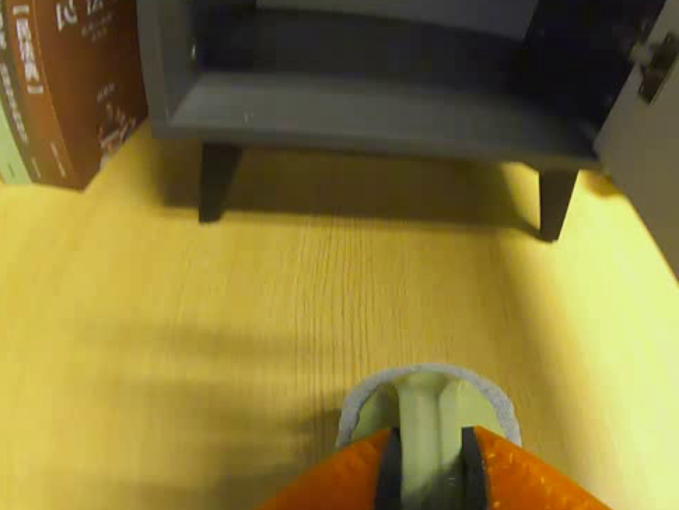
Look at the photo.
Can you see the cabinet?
yes
